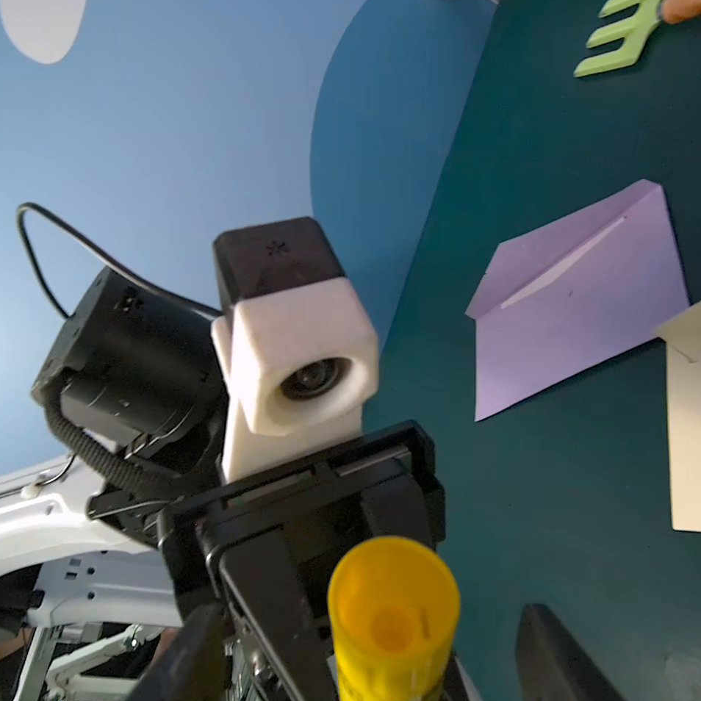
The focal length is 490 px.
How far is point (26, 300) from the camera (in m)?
0.633
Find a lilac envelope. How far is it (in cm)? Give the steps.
Position in the image: (578, 292)
Endpoints: (535, 230), (597, 364)
Apparent span = √((597 − 535)² + (364 − 230)²) = 148 px
Actual span ≈ 11.7 cm
Depth = focal length × actual span ÷ apparent span = 490 × 11.7 ÷ 148 = 38.7 cm
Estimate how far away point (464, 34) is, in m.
0.713
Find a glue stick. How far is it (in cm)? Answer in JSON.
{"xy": [392, 595], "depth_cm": 9.9}
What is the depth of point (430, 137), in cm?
71.5
